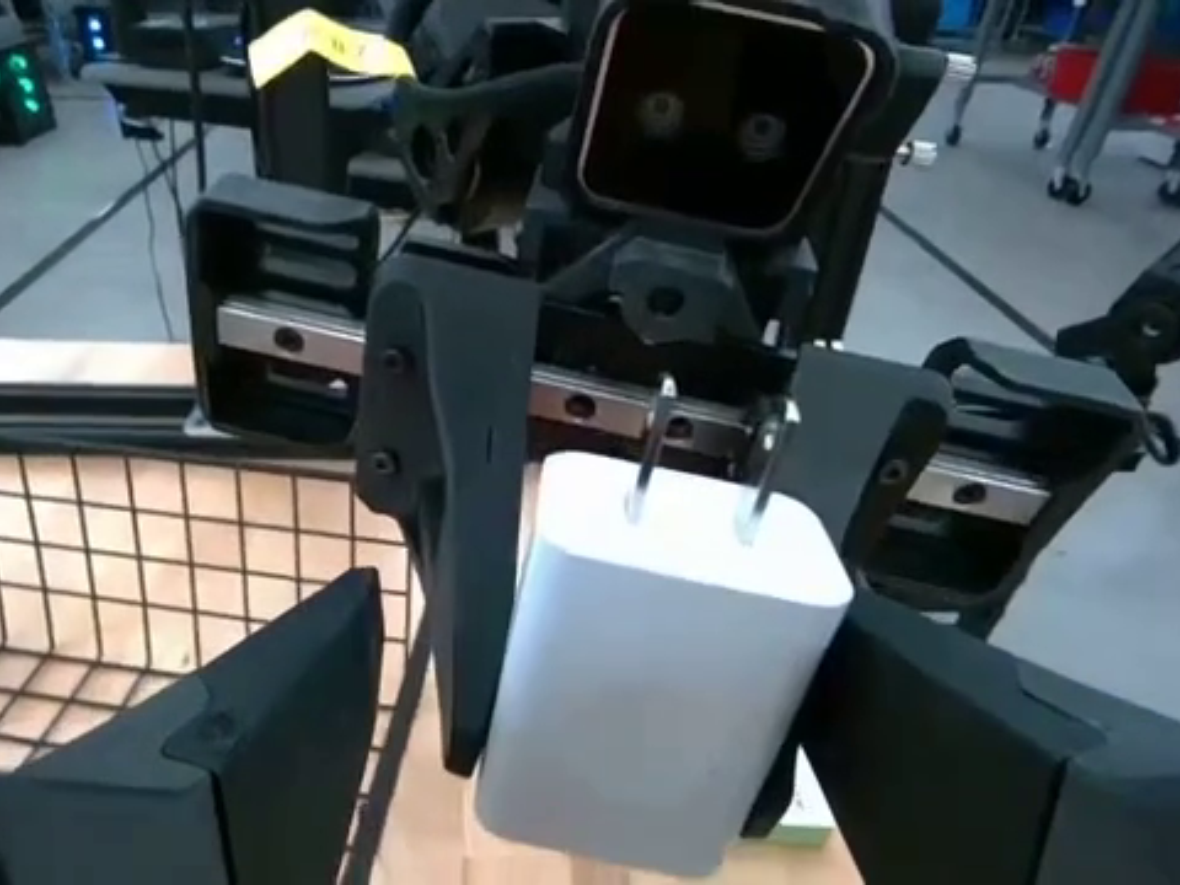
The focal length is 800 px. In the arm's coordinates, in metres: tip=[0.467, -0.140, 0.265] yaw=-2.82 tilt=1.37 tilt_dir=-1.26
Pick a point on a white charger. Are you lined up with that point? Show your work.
White charger: at (664, 647)
Spot straight below the gripper: (566, 590)
Error right in the picture ≈ 0.008 m
Error up in the picture ≈ -0.021 m
Picture right, in the arm's axes = (cos(yaw), sin(yaw)) = (cos(-2.82), sin(-2.82)) = (-0.949, -0.316)
Picture up, in the arm's axes = (-sin(yaw), cos(yaw)) = (0.316, -0.949)
Move = error right × picture right + error up × picture up = 0.008 × (-0.949, -0.316) + (-0.021) × (0.316, -0.949) = (-0.014, 0.017) m
New position = tip + move = (0.467, -0.140) + (-0.014, 0.017) = (0.453, -0.123) m
Distance to move = √((-0.014)² + 0.017²) = 0.022 m
Lined up (within 0.02 m)? 0.022 ≥ 0.02, so no
